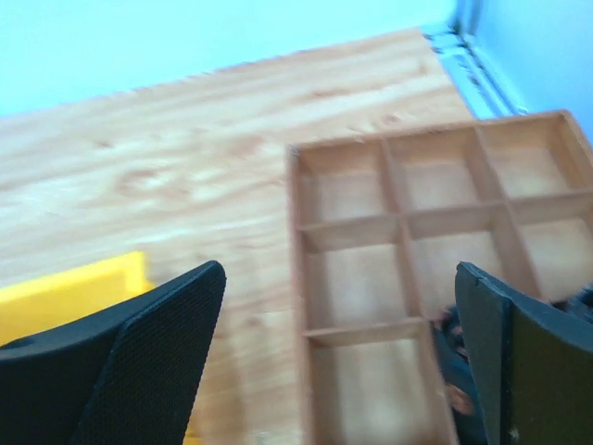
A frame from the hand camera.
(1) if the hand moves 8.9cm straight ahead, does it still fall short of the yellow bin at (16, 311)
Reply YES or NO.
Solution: NO
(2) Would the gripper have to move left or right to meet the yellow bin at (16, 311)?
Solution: left
